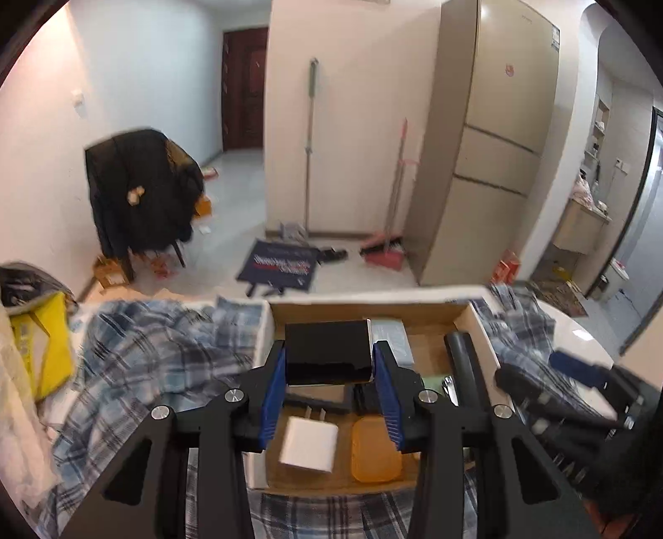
Q1. What's the range from the camera to the spot at (547, 336)? Use cm. Leave out the unit.
A1. 26.9

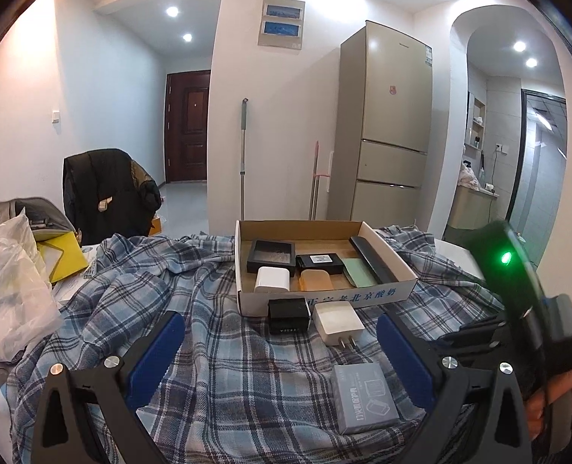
Q2. What's the range from the camera to the spot at (147, 228)? Use cm. Leave out the unit.
A2. 130.7

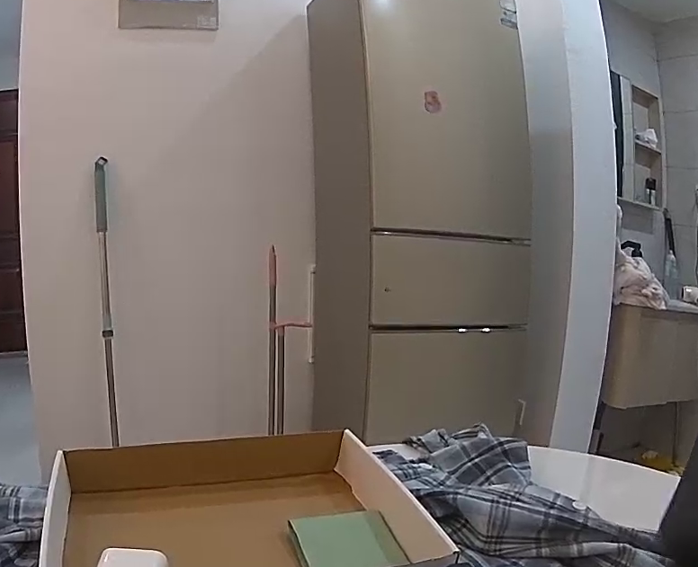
Q3. What's the range from the camera to the spot at (646, 393)? Use cm. Leave out the unit.
A3. 198.8

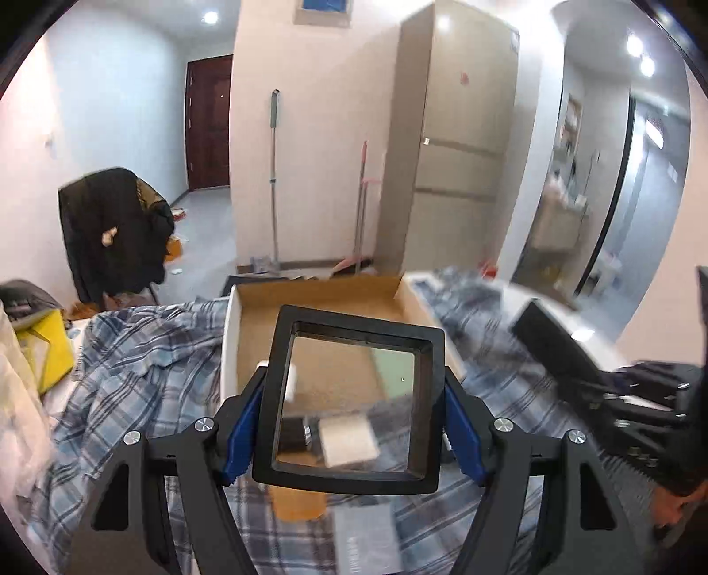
Q4. What's the range from the camera to the spot at (166, 276)? Use cm. Leave out the unit.
A4. 165.6

